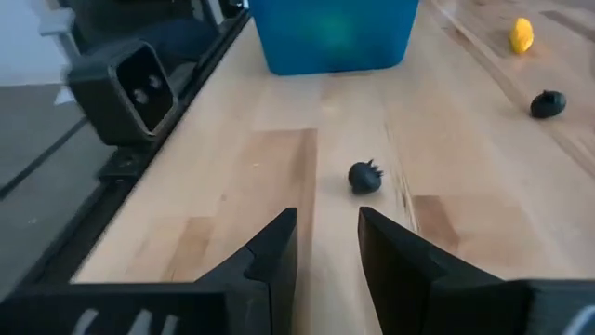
Pixel (567, 156) sits 14.7 centimeters from the camera.
Of pixel (319, 280) and pixel (257, 154), the lower depth value goes to pixel (319, 280).
From the camera's viewpoint, the closer of pixel (103, 298) and pixel (57, 203) is pixel (103, 298).
The depth of pixel (395, 24) is 21.3 centimeters.
Along the camera's viewing axis, pixel (425, 257) is 6.8 centimeters out.
The estimated distance from pixel (257, 154) to pixel (319, 280) is 8.4 centimeters.
Pixel (103, 298) and pixel (57, 203) are 176.9 centimeters apart.
